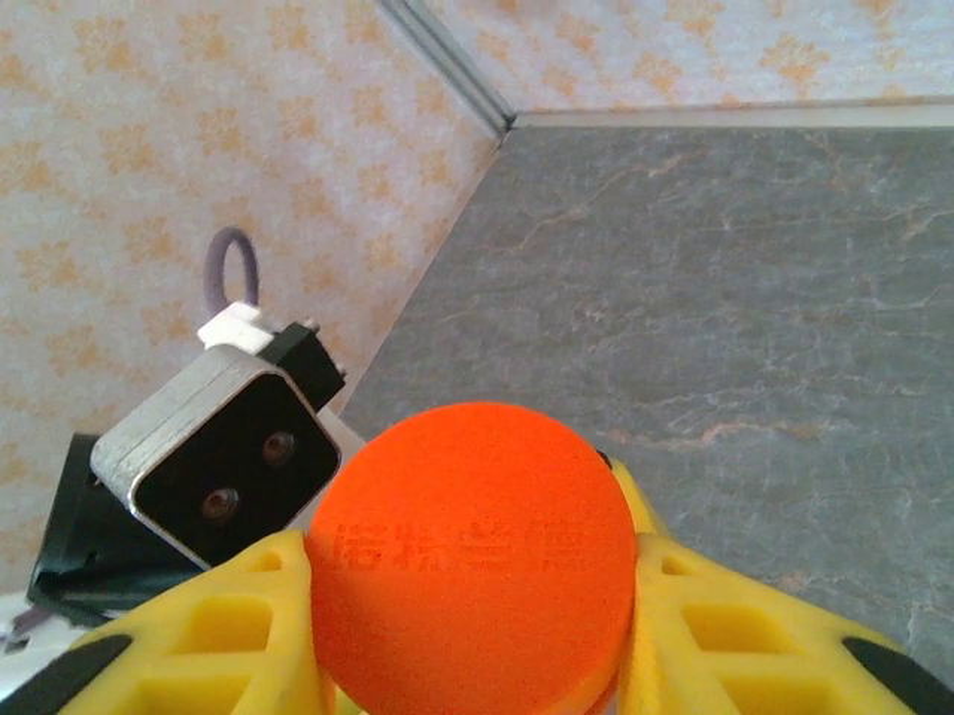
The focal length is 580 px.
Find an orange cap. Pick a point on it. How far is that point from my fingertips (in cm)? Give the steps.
Where the fingertips would meet: pixel (485, 571), depth: about 9.3 cm
Orange cap: pixel (471, 542), depth: about 8.1 cm
Forward = object depth - fingertip depth = 8.1 - 9.3 = -1.2 cm
Right of the fingertips: about -0.2 cm
Down from the fingertips: about -0.9 cm
Total distance = sqrt(forward^2 + right^2 + down^2) = sqrt((-1.2)^2 + (-0.2)^2 + (-0.9)^2) = 1.5 cm
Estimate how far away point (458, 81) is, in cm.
78.7
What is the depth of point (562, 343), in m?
0.568
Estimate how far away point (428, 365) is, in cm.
68.4
